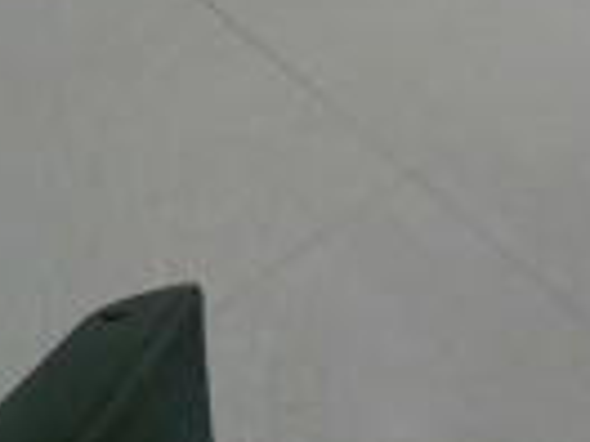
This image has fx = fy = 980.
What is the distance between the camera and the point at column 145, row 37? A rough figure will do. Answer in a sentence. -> The estimated depth of the point at column 145, row 37 from the camera is 21 centimeters.
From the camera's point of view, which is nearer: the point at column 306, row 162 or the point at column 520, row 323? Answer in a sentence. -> Of the point at column 520, row 323 and the point at column 306, row 162, the one nearer the lens is the point at column 520, row 323.
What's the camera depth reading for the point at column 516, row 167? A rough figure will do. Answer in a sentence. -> Looking through the camera, the point at column 516, row 167 is about 18 centimeters away.
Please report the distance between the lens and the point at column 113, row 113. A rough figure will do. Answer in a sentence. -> From the viewpoint of this photo, the point at column 113, row 113 is 19 centimeters away.
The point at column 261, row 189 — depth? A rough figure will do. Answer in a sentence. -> The distance between the lens and the point at column 261, row 189 is 18 centimeters.
